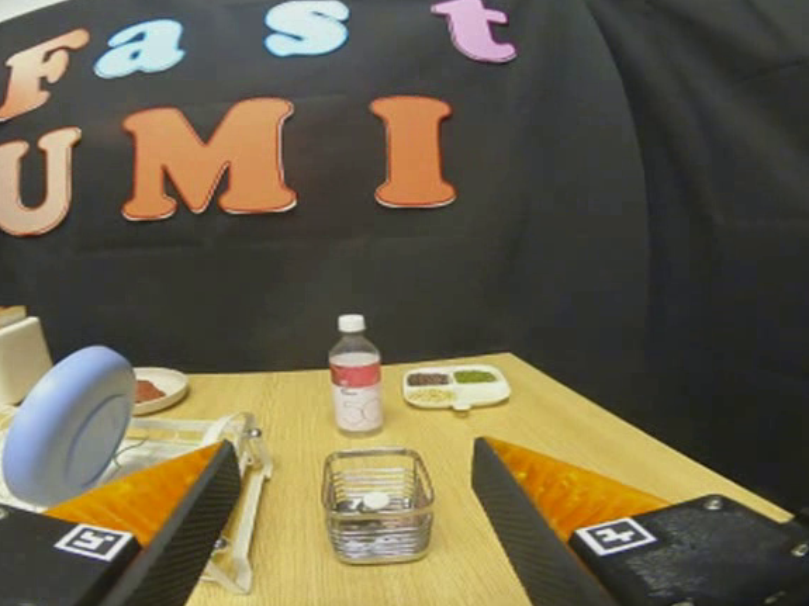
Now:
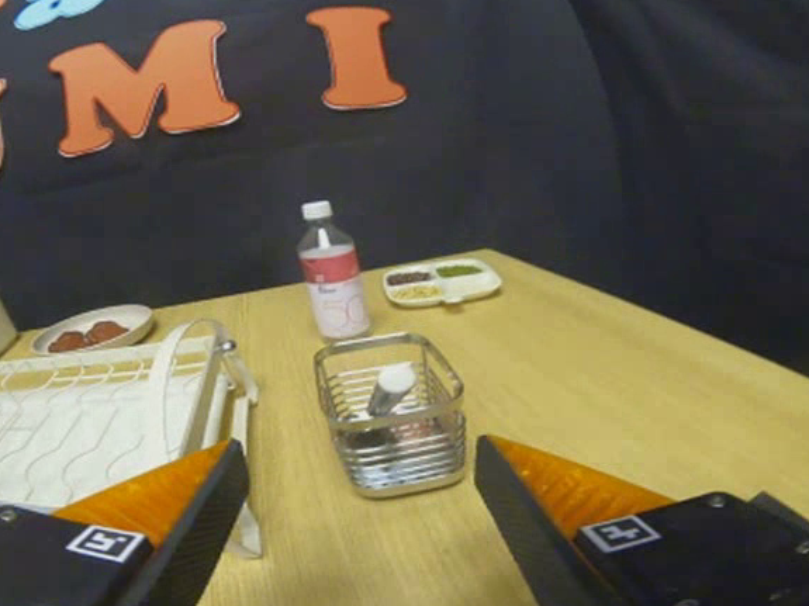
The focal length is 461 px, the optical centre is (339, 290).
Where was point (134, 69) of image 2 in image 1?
[203, 141]
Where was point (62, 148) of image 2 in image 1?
[126, 210]
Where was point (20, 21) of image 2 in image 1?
[100, 67]
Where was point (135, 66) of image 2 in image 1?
[204, 139]
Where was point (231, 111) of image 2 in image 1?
[288, 198]
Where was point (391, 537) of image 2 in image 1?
[360, 594]
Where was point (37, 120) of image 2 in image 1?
[106, 176]
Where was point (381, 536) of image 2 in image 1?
[352, 592]
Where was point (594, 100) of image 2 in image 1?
[631, 211]
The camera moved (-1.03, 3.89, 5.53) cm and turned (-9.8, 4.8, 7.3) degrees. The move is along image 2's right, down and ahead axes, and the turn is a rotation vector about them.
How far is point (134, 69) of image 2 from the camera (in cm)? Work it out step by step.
In image 1: (203, 141)
Lens distortion: too large to triangulate
Estimated depth ≈ 67.7 cm
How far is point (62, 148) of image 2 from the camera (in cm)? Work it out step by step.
In image 1: (126, 210)
Lens distortion: too large to triangulate
Estimated depth ≈ 70.0 cm
